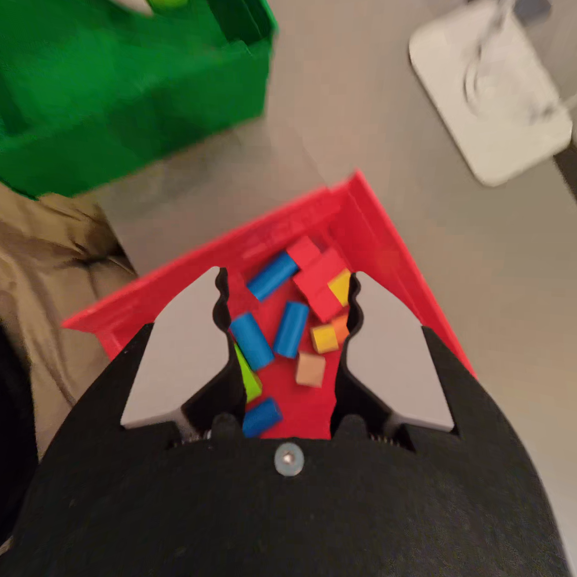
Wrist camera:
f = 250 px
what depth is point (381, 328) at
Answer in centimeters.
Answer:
around 8.8 centimeters
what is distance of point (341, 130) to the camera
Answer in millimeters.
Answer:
around 330 millimeters
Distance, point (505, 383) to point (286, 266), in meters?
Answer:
around 0.330 meters
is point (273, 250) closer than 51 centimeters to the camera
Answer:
yes
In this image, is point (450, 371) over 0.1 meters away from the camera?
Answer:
no
